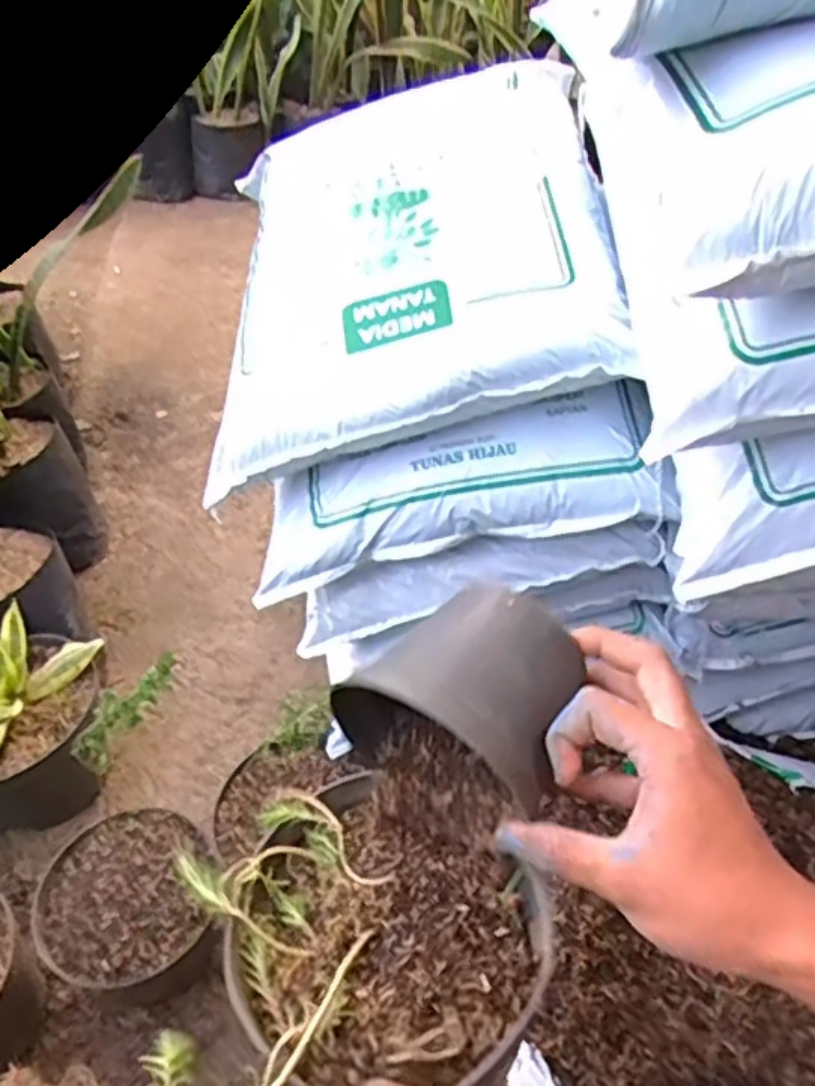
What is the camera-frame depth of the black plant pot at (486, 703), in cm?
45.0
